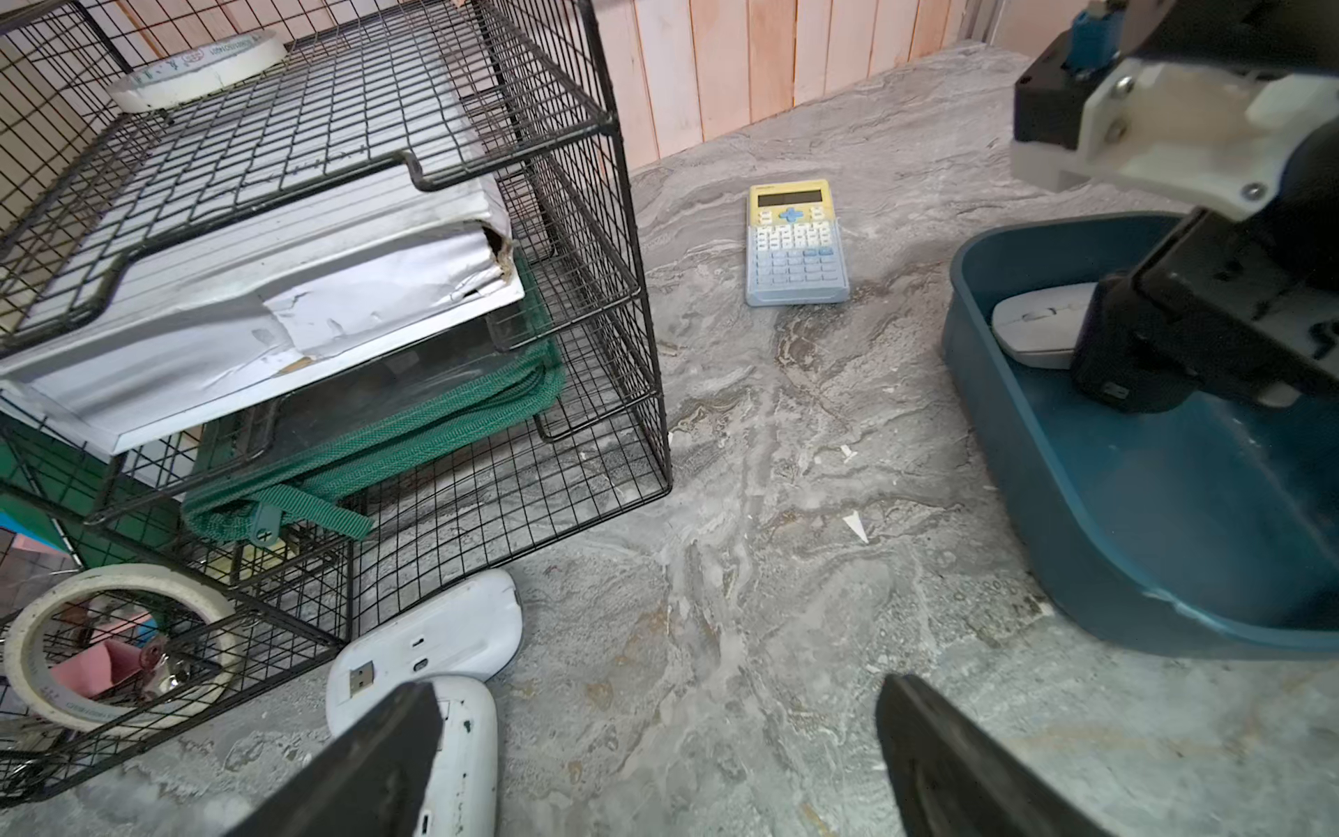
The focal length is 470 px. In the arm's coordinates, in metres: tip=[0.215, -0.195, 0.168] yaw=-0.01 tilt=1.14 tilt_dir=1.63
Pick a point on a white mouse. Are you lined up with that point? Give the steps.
White mouse: pixel (1035, 326)
Going straight down, the gripper lands at: (711, 765)
Error right in the picture ~ 0.231 m
Error up in the picture ~ 0.219 m
Picture right, in the arm's axes = (cos(yaw), sin(yaw)) = (cos(-0.01), sin(-0.01)) = (1.000, -0.010)
Picture up, in the arm's axes = (-sin(yaw), cos(yaw)) = (0.010, 1.000)
Move = error right * picture right + error up * picture up = 0.231 * (1.000, -0.010) + 0.219 * (0.010, 1.000) = (0.233, 0.217) m
Goal = tip + move = (0.215, -0.195) + (0.233, 0.217) = (0.448, 0.022) m
Length of the move = sqrt(0.233**2 + 0.217**2) = 0.318 m
Lined up (within 0.02 m)? 0.318 >= 0.02, so no
